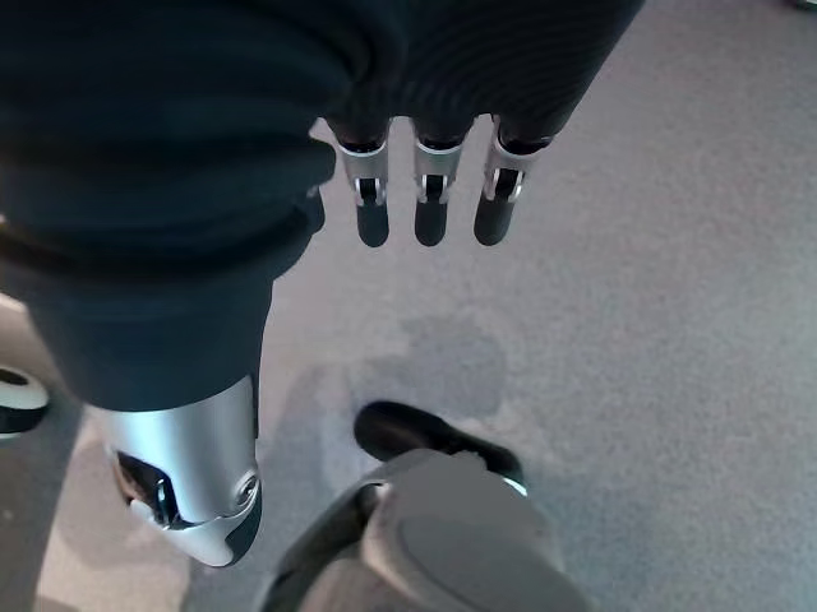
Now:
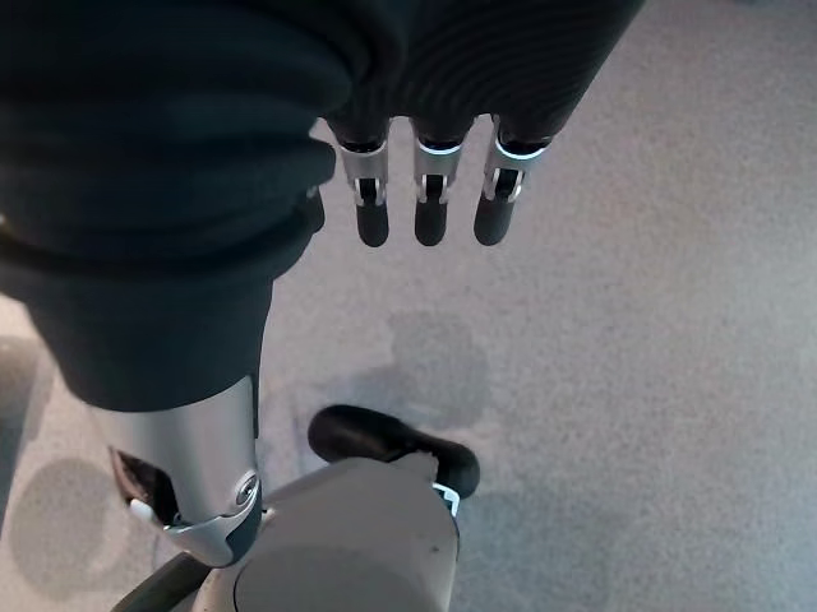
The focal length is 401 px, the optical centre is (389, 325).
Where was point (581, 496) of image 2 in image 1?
[625, 509]
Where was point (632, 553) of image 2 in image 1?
[676, 570]
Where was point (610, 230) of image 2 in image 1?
[667, 241]
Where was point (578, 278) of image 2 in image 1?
[632, 289]
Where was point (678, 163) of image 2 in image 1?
[740, 177]
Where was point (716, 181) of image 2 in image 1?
[780, 197]
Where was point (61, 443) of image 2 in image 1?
hidden
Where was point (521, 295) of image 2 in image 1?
[572, 302]
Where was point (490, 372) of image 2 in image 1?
[537, 379]
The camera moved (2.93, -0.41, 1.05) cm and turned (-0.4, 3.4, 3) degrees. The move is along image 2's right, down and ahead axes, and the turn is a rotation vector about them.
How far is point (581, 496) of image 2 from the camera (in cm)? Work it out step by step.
Match in image 1: (625, 509)
Lens distortion: small
Corrected for the turn = (625, 509) rotated by (0.4, -3.4, -3) degrees = (602, 488)
Parallax in x = 602 − 581 = 21 px
Pixels from centre = 602 − 389 = 213 px
Depth = (focal length × move right − pixels from centre × move ahead) / parallax = (401 × 2.93 − 213 × 1.05) / 21 = (1174.93 − 223.65) / 21 = 951.28 / 21 = 45.3 cm
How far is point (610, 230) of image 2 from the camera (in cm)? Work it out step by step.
Match in image 1: (667, 241)
Lens distortion: small
Corrected for the turn = (667, 241) rotated by (0.4, -3.4, -3) degrees = (629, 228)
Parallax in x = 629 − 610 = 19 px
Pixels from centre = 629 − 389 = 240 px
Depth = (focal length × move right − pixels from centre × move ahead) / parallax = (401 × 2.93 − 240 × 1.05) / 19 = (1174.93 − 252) / 19 = 922.93 / 19 = 48.6 cm
